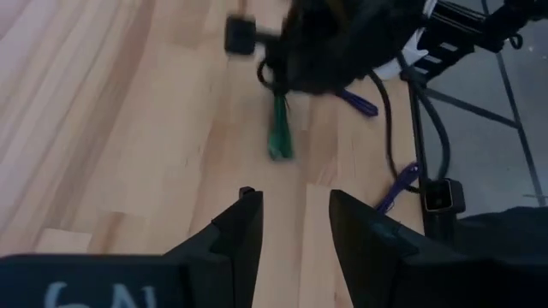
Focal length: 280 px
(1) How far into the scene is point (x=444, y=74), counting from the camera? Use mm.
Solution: about 2122mm
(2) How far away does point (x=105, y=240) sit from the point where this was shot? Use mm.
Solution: about 284mm
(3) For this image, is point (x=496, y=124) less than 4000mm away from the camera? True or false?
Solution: true
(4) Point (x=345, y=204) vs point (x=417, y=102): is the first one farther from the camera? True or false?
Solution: false
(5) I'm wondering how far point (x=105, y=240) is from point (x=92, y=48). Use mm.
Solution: about 247mm
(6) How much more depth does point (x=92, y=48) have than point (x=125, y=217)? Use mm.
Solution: about 59mm
